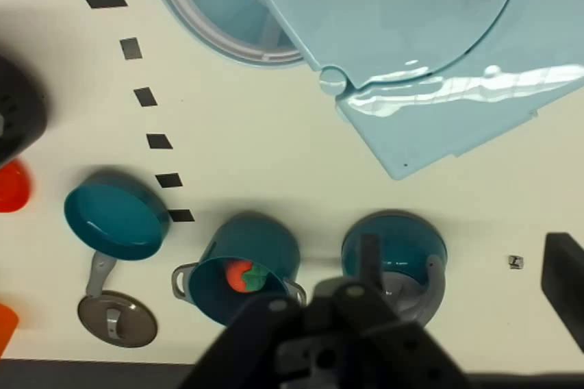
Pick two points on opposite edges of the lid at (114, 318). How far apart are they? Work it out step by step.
Real size: about 10.9 cm
Opposite edges: (78, 306), (156, 332)
Size in pixels = sqrt((156 - 78)^2 + (332 - 306)^2) = 82 px
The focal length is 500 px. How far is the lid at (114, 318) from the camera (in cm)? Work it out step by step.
Depth = focal length * real size / size in pixels = 500 * 10.9 / 82 = 66.5 cm
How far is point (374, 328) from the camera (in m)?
0.103
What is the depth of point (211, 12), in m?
0.279
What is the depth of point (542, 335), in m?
0.665
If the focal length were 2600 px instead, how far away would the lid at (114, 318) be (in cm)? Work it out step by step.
Depth = focal length * real size / size in pixels = 2600 * 10.9 / 82 = 345.6 cm
